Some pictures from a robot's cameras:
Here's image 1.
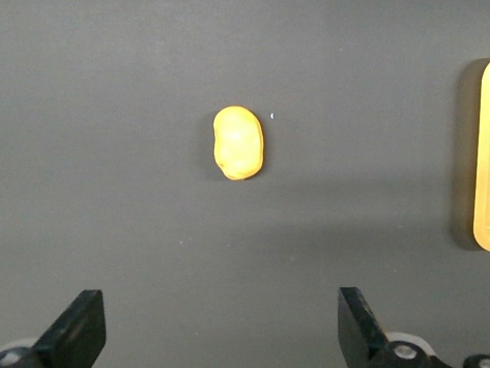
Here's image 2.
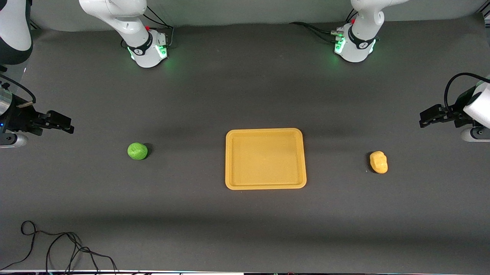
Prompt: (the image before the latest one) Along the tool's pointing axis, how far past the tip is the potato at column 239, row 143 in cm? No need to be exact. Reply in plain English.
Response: Only counting the approach direction, the potato at column 239, row 143 is forward of the fingertip plane by 34 cm.

